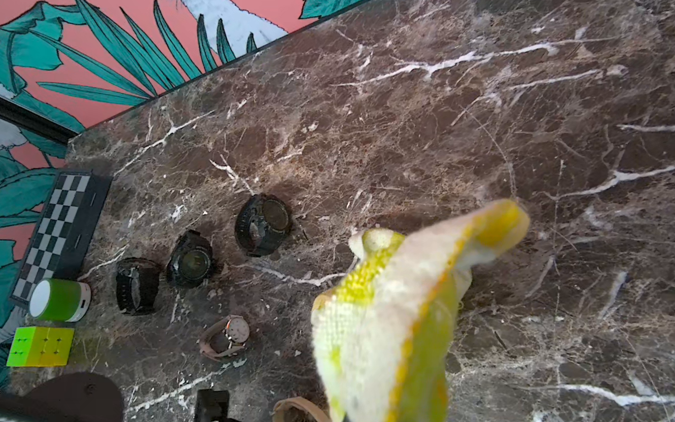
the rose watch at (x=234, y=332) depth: 41cm
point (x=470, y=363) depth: 30cm
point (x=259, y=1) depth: 56cm
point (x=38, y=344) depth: 56cm
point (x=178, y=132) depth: 63cm
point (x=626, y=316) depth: 25cm
